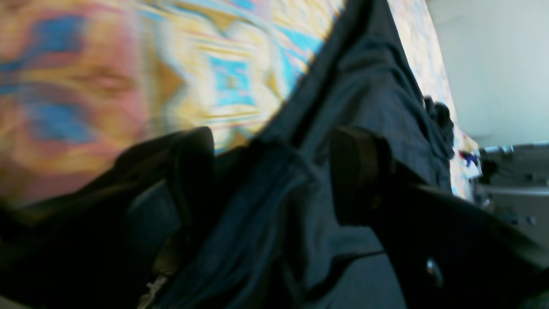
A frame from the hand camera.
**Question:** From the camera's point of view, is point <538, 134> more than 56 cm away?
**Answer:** Yes.

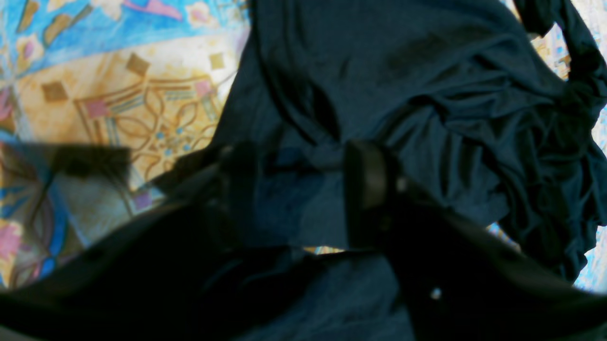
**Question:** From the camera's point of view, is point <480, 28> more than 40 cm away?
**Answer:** No.

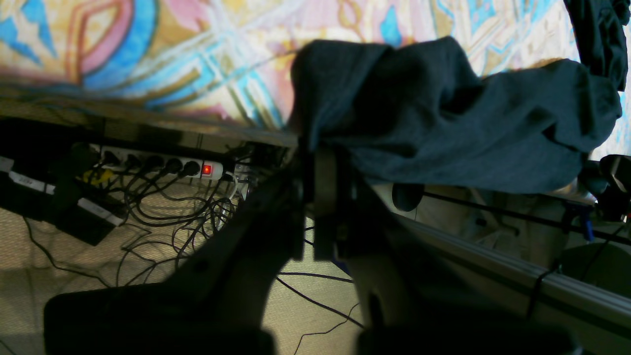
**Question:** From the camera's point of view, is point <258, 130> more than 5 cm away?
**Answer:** Yes.

